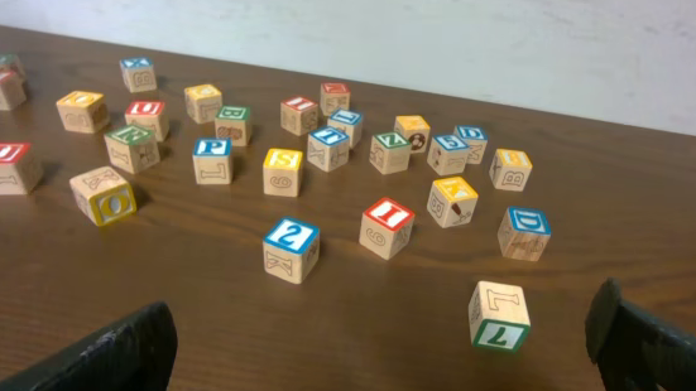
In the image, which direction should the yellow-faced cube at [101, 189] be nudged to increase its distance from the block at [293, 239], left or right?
left
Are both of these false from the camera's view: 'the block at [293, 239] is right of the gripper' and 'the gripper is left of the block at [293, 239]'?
yes
